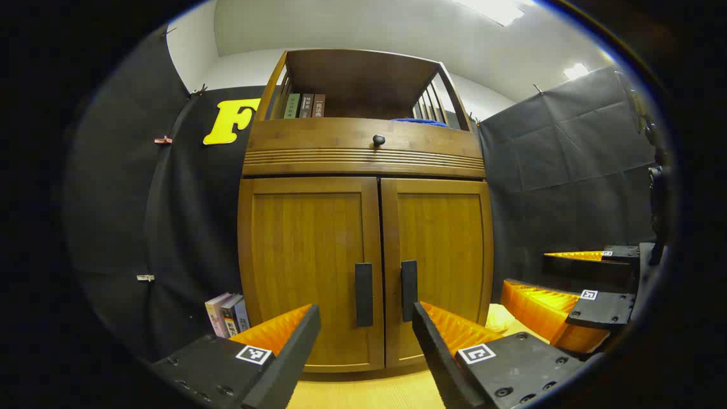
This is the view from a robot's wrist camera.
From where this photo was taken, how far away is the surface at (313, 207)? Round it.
0.38 m.
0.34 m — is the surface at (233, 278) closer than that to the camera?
No.
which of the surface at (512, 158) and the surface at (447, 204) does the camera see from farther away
The surface at (512, 158).
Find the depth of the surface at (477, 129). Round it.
1.27 m.
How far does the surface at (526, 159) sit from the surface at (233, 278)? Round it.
1.69 m.
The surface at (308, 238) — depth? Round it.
0.37 m.
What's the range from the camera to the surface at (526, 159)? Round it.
0.91 m.
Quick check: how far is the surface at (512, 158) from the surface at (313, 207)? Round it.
1.26 m.
